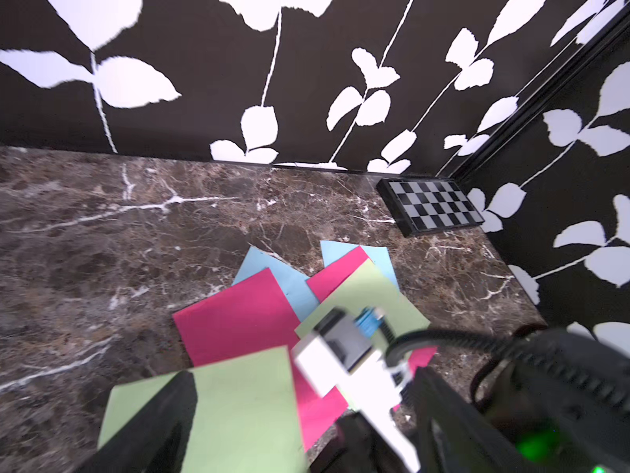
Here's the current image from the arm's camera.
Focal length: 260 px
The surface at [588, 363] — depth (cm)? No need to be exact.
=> roughly 12 cm
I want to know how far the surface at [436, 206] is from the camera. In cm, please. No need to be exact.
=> roughly 66 cm
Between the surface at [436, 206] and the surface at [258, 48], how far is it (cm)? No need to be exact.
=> roughly 51 cm
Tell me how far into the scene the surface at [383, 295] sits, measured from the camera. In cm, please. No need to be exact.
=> roughly 48 cm
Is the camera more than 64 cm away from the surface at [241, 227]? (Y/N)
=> N
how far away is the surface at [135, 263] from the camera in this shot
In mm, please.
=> roughly 341 mm
